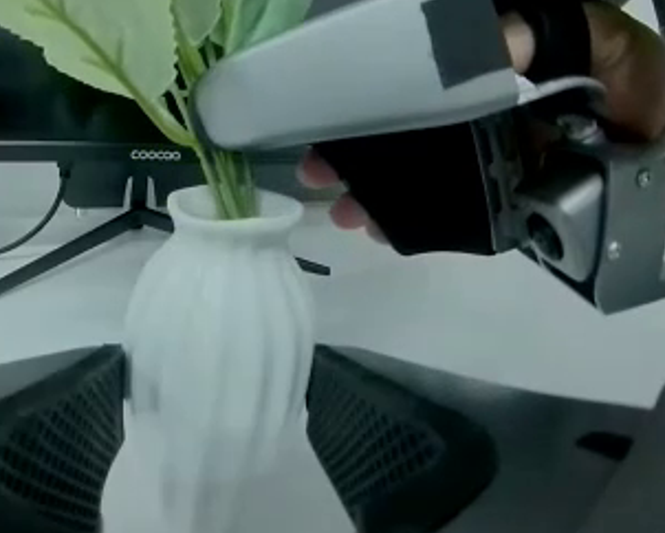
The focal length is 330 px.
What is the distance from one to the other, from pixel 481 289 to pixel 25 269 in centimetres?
45.6

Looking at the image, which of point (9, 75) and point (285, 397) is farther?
point (9, 75)

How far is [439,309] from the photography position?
33.9 cm

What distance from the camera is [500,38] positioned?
0.06 meters

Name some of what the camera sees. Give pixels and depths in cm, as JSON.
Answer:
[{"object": "ribbed vase", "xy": [216, 329], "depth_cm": 8.1}, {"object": "flower stems", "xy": [216, 161], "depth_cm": 8.2}]

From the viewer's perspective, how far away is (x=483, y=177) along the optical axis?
12.0 cm

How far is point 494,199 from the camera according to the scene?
12.5 cm

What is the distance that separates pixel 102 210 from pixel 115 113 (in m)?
0.18

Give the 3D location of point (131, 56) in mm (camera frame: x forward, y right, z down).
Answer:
(56, -44, -48)

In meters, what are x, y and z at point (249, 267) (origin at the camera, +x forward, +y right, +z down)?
(0.081, -0.020, 0.001)

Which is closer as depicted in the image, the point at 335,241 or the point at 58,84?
the point at 58,84

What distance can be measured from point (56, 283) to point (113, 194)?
16.9 centimetres

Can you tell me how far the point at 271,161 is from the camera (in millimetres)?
314

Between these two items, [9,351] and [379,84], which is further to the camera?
[9,351]

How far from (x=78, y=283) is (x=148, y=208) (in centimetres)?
12.8

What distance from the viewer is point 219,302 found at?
0.08m

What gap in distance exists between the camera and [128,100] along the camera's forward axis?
0.20 metres

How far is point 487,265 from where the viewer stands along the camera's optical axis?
47.1cm
